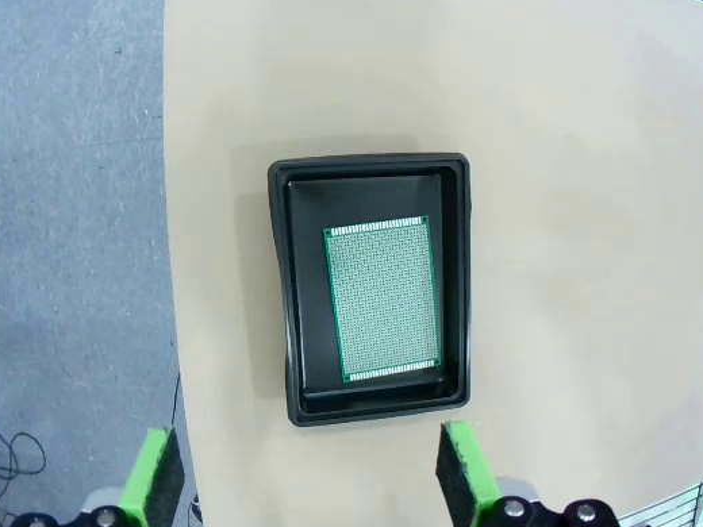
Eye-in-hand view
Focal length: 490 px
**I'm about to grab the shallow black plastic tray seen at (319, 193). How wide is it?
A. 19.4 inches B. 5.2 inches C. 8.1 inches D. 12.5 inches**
B

